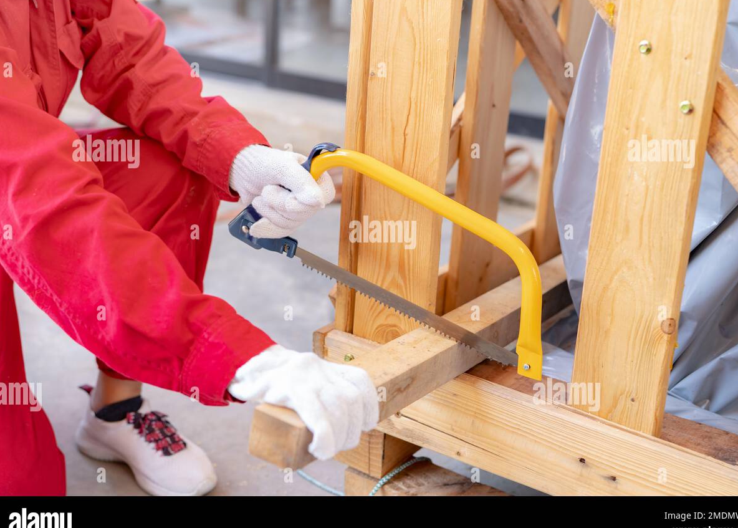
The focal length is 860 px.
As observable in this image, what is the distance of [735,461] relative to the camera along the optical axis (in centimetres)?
123

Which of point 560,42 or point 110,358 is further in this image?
point 560,42

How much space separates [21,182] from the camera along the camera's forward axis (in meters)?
1.07

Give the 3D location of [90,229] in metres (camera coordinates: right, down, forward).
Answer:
(-0.34, -0.04, 1.04)

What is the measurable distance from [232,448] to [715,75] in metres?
1.26

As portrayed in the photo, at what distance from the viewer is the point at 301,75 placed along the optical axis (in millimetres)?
4668

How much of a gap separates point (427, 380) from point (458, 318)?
275 mm

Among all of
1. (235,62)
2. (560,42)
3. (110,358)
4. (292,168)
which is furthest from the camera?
(235,62)

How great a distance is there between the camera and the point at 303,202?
4.45 feet

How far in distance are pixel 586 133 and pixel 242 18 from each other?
433 cm

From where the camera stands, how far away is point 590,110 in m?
1.60

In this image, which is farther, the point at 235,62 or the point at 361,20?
the point at 235,62

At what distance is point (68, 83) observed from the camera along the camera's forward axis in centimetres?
152

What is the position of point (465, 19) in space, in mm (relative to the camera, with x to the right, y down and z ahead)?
(605, -1528, 5339)

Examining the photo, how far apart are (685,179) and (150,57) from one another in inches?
38.0

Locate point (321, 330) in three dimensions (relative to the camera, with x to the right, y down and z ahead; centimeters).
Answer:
(-9, 12, 159)

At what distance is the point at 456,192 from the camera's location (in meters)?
1.67

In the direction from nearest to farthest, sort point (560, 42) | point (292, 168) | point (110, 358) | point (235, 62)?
point (110, 358)
point (292, 168)
point (560, 42)
point (235, 62)

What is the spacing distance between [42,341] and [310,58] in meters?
3.19

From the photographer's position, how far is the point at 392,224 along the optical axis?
144cm

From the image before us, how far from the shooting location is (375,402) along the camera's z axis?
1034 mm

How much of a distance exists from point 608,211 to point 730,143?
0.62 ft

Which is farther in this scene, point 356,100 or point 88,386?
point 88,386
